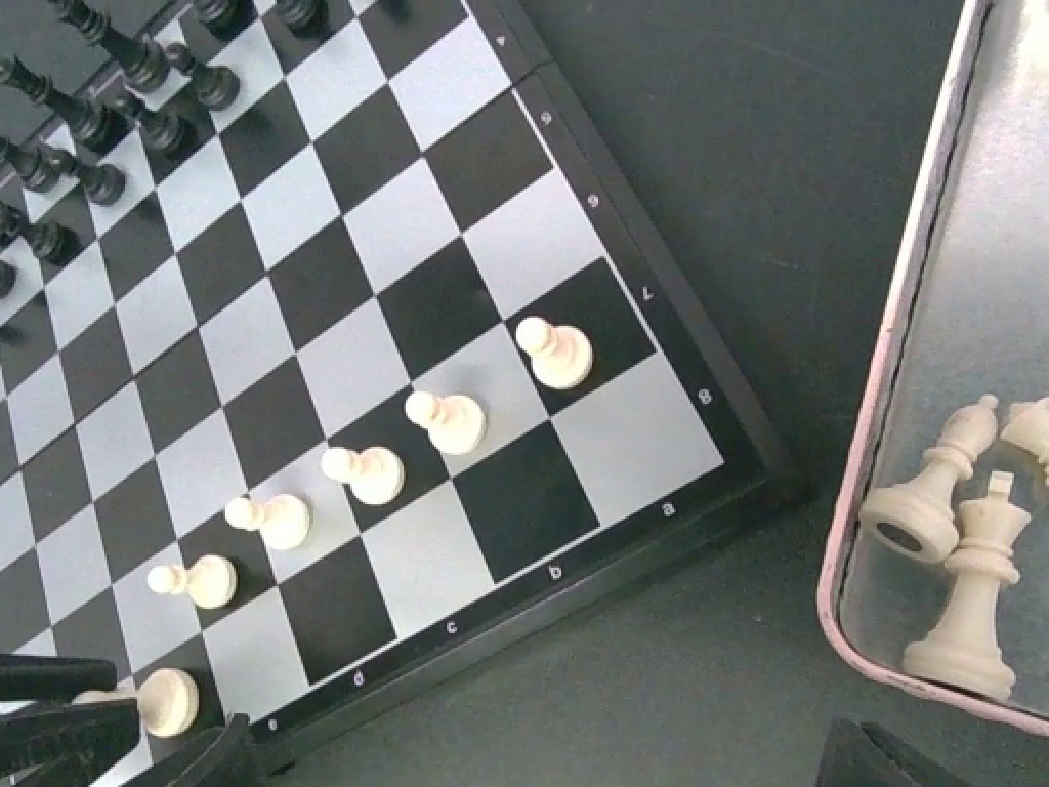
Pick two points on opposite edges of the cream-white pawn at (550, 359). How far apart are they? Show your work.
True span ≈ 1.5 cm
Edges: (544, 383), (560, 326)
Span in the image = √((560 - 544)² + (383 - 326)²) = 59 px
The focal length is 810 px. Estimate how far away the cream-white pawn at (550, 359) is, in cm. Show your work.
Distance from the camera = focal length × true span / span in the image = 810 × 1.5 / 59 = 20.6 cm
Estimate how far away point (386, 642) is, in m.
0.214
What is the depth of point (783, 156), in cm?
20.6
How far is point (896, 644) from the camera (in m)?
0.175
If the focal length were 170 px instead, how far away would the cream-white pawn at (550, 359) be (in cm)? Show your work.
Distance from the camera = focal length × true span / span in the image = 170 × 1.5 / 59 = 4.3 cm
